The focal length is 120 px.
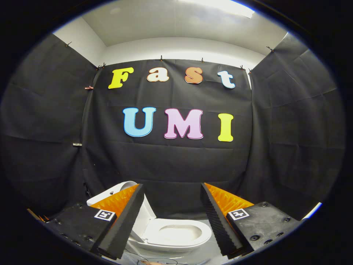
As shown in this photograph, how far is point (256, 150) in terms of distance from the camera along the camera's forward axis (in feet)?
3.130

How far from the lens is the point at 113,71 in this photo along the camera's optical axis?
1247 millimetres

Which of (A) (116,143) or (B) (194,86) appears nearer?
(A) (116,143)

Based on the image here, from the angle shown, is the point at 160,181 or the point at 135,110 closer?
the point at 160,181

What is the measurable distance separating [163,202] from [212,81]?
1520mm

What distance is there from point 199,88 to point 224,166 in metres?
0.934

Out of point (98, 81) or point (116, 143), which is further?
point (98, 81)

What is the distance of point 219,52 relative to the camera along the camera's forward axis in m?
1.397

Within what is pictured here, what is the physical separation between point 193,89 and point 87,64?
4.757 ft

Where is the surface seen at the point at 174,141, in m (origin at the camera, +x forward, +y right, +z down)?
(1.026, -0.017, 0.084)

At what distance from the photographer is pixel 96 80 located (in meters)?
1.187

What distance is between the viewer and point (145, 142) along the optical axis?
1.011 metres

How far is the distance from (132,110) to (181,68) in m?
0.837

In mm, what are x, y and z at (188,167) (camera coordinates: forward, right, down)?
(991, 107, 348)

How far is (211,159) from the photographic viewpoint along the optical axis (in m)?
1.010

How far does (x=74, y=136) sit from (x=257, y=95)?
194.1cm

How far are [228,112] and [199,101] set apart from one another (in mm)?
317

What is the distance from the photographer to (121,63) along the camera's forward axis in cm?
129.9

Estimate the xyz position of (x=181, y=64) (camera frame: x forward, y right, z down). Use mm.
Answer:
(1305, 68, -983)

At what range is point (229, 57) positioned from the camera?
1369 millimetres

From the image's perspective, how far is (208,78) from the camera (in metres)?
1.232
